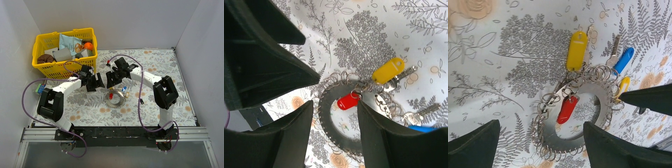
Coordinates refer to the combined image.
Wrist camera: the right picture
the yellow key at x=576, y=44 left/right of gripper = right
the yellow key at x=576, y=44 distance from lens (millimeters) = 198
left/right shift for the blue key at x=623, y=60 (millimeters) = right 124
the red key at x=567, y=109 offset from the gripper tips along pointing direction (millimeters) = 63
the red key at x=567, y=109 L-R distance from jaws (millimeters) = right 36
